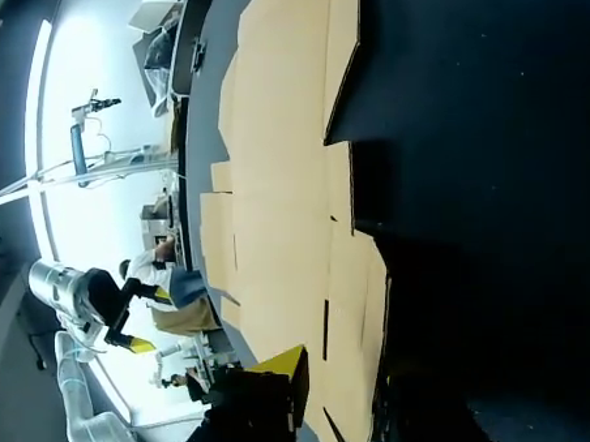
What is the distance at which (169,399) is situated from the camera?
3.27m

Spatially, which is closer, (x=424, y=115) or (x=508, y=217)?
(x=508, y=217)

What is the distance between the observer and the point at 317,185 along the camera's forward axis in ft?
0.50

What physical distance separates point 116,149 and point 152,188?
2.132ft

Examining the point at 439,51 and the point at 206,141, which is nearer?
the point at 439,51

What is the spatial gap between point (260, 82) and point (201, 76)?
0.39m

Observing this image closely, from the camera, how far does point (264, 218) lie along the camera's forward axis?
9.00 inches

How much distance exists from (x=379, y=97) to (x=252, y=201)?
16.8cm

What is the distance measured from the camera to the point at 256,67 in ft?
0.75

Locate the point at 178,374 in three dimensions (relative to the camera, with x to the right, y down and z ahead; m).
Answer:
(-1.710, 2.066, 3.150)

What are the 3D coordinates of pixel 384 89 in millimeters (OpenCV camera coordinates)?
(36, -57, 103)

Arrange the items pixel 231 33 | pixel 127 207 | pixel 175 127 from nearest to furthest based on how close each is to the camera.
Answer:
1. pixel 231 33
2. pixel 175 127
3. pixel 127 207

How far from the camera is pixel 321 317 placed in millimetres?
161

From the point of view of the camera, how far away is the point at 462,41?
67mm

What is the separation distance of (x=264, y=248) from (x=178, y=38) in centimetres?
191.9

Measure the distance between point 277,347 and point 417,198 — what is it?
0.669 ft

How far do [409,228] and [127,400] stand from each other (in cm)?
477.1

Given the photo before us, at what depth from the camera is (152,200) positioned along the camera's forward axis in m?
2.96

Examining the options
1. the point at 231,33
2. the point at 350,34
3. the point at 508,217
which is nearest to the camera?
the point at 508,217

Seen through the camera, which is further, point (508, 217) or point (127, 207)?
point (127, 207)

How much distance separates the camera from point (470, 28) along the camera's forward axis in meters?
0.06

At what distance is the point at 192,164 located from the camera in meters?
0.63

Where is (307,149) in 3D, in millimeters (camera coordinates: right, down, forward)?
(7, -43, 160)
